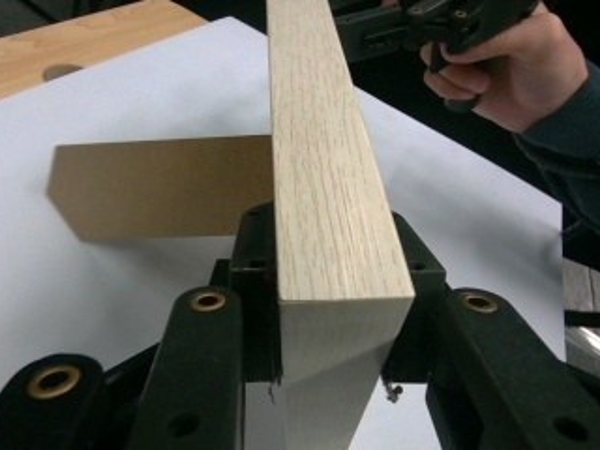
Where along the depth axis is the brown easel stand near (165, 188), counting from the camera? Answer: Roughly 24.0 centimeters from the viewpoint.
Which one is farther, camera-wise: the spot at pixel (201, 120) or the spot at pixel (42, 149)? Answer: The farther one is the spot at pixel (201, 120).
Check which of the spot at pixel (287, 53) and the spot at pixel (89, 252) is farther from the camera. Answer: The spot at pixel (89, 252).
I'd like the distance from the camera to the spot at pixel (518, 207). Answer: The spot at pixel (518, 207) sits about 48.9 centimeters away.
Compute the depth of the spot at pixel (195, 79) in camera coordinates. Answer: Looks like 42.8 centimeters.
